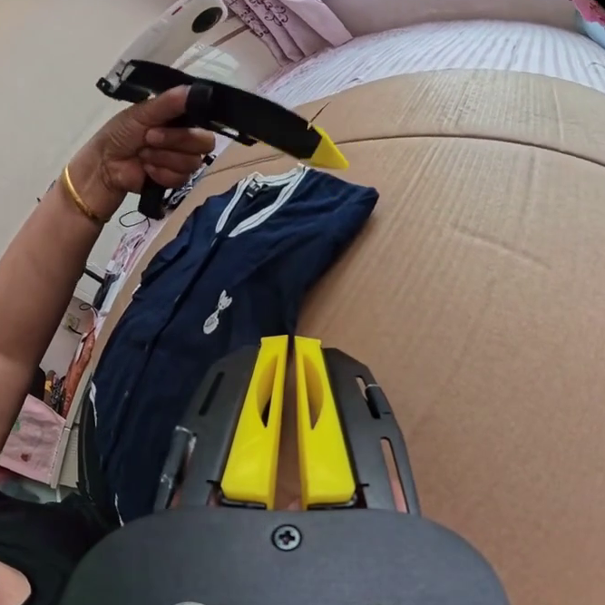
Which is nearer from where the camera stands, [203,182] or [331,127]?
[331,127]

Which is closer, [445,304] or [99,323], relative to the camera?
[445,304]

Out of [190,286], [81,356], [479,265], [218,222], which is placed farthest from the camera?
[81,356]

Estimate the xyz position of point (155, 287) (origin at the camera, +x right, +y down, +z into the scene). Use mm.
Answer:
(-453, -56, 704)

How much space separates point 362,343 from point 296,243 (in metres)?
0.19

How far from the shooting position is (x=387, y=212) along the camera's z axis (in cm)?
33.2

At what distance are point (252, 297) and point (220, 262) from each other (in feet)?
0.62

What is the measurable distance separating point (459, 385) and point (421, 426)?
0.05m

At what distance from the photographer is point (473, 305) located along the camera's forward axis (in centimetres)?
20.8

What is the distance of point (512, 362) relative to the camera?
164 millimetres

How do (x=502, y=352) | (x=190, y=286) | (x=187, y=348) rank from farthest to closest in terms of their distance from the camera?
(x=190, y=286), (x=187, y=348), (x=502, y=352)

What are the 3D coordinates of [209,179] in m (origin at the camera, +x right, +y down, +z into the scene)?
(-0.420, -0.582, 1.062)

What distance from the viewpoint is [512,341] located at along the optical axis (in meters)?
0.17

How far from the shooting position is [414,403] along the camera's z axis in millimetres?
196

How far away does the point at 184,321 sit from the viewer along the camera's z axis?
18.67 inches

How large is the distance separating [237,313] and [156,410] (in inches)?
10.58

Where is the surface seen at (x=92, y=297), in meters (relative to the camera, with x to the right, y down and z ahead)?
(-1.589, -0.092, 1.519)

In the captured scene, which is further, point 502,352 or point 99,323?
point 99,323

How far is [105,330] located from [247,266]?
1.03 meters

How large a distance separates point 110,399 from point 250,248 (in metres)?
0.62

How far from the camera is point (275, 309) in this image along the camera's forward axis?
1.068 feet

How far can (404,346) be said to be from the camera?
22.9cm

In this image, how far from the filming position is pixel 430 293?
240 mm
